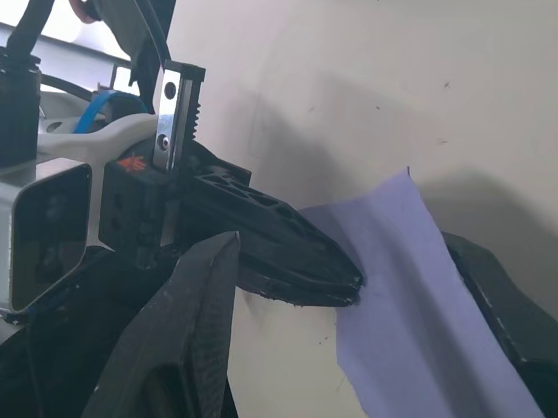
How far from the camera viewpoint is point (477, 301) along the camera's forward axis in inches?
2.75

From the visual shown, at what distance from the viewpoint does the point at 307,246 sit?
0.438ft

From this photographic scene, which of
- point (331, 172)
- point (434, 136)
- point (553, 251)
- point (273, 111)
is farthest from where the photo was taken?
point (273, 111)

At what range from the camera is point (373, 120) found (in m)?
0.15

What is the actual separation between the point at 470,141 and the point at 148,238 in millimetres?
114

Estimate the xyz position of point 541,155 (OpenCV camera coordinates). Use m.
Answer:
(0.062, -0.013, 0.088)

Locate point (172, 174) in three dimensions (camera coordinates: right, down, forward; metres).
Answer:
(-0.040, -0.013, 0.148)

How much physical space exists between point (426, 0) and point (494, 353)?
0.383 feet

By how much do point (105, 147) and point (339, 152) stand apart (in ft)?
0.31

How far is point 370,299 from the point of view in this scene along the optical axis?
4.77 inches

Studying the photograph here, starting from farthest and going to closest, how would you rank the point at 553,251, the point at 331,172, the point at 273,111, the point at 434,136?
the point at 273,111 → the point at 331,172 → the point at 434,136 → the point at 553,251

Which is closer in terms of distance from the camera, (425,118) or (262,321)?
(425,118)

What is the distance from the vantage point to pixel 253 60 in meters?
0.26

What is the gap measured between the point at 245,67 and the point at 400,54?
160 mm

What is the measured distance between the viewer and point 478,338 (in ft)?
0.23

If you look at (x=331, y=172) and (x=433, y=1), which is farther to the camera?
(x=331, y=172)

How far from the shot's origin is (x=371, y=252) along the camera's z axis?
12.3cm

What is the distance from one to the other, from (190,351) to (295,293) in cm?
7.2

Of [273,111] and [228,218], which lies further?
[273,111]

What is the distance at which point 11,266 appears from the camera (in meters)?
0.12

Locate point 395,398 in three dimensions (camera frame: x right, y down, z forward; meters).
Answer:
(0.029, 0.048, 0.098)

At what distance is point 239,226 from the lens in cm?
14.3

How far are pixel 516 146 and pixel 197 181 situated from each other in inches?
4.24
